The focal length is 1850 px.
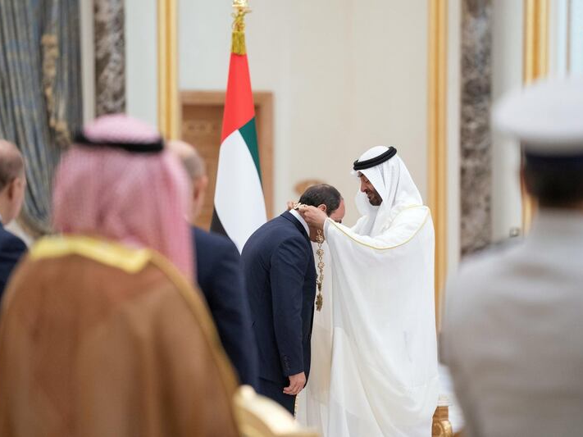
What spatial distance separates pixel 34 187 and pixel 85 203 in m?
11.4

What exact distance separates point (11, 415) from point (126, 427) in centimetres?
33

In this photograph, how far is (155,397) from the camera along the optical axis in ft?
10.1

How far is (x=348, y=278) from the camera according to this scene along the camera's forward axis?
947cm

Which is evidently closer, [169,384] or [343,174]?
[169,384]

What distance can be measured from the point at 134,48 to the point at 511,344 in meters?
12.1

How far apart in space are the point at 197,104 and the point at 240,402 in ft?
43.7

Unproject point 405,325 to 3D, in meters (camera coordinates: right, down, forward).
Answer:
(0.60, 0.56, 9.68)

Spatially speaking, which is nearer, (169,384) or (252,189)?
(169,384)

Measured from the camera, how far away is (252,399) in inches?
142

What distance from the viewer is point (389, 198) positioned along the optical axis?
1017 centimetres

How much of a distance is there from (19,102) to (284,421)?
11.4 m

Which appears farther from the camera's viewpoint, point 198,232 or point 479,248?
point 479,248

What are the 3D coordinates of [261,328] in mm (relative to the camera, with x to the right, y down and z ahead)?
(-138, 513, 8647)

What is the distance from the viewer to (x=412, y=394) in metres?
9.59

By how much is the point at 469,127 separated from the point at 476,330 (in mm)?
12429

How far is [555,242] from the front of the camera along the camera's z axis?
322 centimetres

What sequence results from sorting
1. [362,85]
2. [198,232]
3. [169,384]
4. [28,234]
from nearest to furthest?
[169,384]
[198,232]
[28,234]
[362,85]

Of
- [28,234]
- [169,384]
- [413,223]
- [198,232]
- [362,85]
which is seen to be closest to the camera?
[169,384]

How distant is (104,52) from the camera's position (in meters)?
14.9

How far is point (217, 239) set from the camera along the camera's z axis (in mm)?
4984

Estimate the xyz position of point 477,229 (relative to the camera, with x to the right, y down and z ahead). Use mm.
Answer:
(1570, 97, 15636)

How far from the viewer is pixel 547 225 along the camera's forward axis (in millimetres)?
3243
